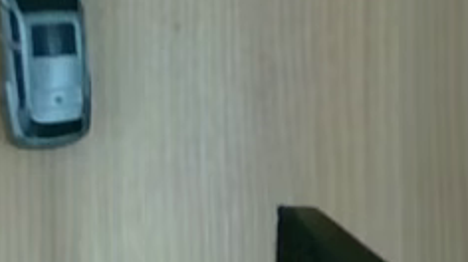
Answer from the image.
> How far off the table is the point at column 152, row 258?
0.0 centimetres
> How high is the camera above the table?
24.4 centimetres
